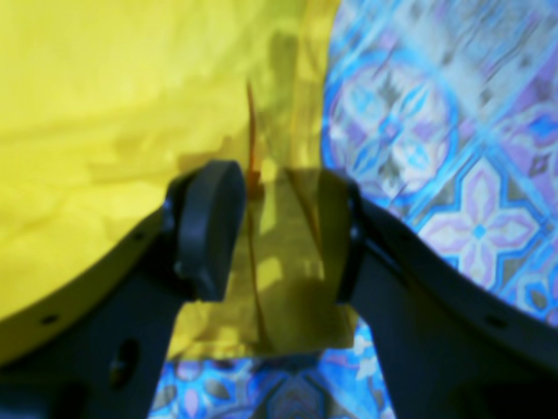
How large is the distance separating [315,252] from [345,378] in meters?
0.084

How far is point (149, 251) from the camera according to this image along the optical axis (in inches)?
3.12

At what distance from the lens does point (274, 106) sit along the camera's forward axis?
177mm

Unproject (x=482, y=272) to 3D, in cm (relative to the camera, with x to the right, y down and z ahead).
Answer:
(13.2, 4.1, 21.1)

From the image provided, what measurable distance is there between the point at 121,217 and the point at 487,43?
0.237 metres

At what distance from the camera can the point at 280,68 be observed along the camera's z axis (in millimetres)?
176

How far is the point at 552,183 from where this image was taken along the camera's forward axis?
214 mm

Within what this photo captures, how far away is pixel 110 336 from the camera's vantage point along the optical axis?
0.212ft

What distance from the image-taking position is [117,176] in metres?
0.166

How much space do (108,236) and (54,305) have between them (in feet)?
0.391

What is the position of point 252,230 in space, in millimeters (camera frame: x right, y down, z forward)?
(-15, 12, 182)

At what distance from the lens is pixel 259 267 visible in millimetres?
185

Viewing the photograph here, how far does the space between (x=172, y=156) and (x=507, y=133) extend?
0.205 m

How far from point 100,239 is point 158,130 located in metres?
0.066

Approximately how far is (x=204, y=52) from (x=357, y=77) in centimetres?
8.6

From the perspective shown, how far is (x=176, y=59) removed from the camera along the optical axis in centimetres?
16.6

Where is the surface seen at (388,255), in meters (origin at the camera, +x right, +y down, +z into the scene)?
(0.027, 0.011, 0.079)

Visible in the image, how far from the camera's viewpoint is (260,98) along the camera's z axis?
0.175 meters
